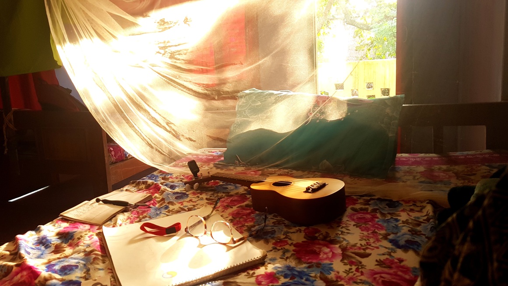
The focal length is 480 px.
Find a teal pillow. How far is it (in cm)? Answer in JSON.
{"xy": [315, 133], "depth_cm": 165.5}
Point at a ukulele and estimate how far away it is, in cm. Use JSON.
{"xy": [289, 195], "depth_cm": 128.4}
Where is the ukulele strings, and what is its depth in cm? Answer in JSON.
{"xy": [265, 180], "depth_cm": 143.8}
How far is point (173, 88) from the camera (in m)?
1.527
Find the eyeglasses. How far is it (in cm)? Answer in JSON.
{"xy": [216, 228], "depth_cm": 124.6}
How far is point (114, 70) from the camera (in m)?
1.548
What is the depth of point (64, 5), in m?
1.568
